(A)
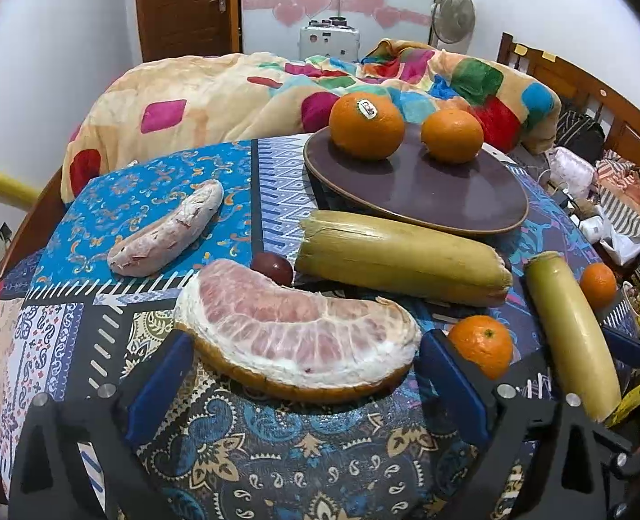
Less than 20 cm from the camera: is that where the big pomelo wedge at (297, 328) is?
Yes
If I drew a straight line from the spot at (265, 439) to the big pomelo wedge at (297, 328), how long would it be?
distance from the spot at (265, 439) to the big pomelo wedge at (297, 328) is roughly 4.8 cm
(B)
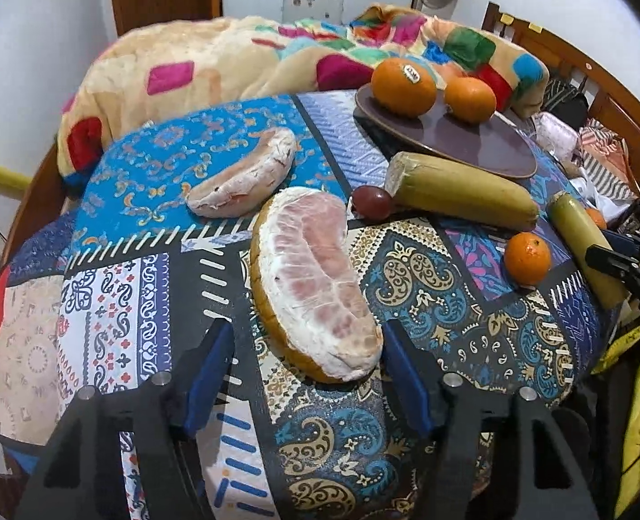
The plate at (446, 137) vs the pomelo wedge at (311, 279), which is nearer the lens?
Measured from the camera, the closer of the plate at (446, 137) and the pomelo wedge at (311, 279) is the pomelo wedge.
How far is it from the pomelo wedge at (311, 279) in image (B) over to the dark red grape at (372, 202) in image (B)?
The pomelo wedge at (311, 279) in image (B) and the dark red grape at (372, 202) in image (B) are 6.8 cm apart.
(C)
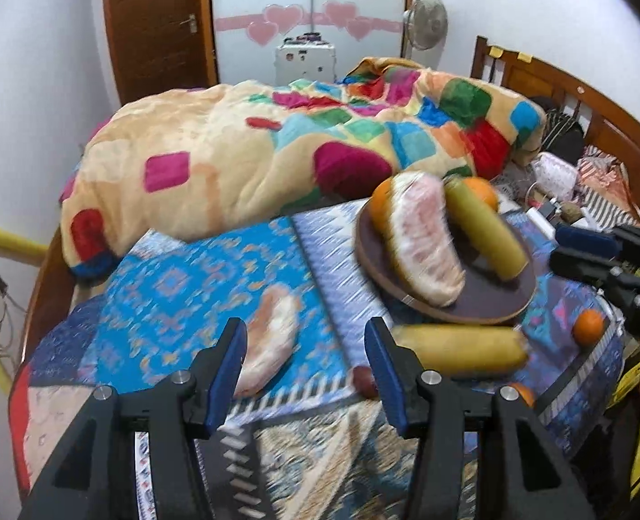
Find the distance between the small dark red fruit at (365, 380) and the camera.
Relative to the camera, the small dark red fruit at (365, 380) sits at a depth of 16.8 cm.
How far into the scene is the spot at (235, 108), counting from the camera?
The spot at (235, 108) lies at roughly 63.5 cm from the camera.
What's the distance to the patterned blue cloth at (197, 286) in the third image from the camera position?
The patterned blue cloth at (197, 286) in the third image lies at roughly 23.3 cm from the camera.
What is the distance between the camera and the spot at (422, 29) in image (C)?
The z-distance from the camera to the spot at (422, 29) in image (C) is 117.5 cm.
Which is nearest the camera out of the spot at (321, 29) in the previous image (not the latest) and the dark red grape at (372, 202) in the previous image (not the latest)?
Out of the spot at (321, 29) in the previous image (not the latest) and the dark red grape at (372, 202) in the previous image (not the latest), closest to the camera is the dark red grape at (372, 202) in the previous image (not the latest).
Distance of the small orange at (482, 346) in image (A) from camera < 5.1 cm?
No
